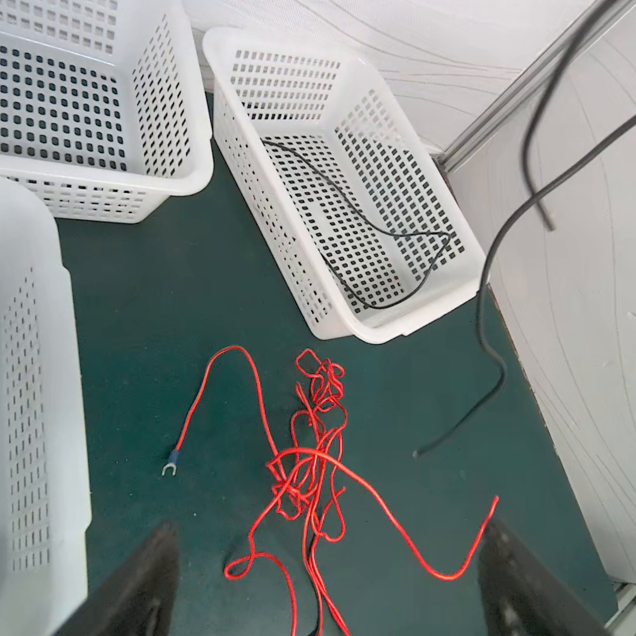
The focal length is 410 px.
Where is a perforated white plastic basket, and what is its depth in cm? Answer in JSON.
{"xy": [299, 95], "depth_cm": 53.9}
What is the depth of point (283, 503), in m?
0.370
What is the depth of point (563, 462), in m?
0.667
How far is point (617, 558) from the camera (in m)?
0.609
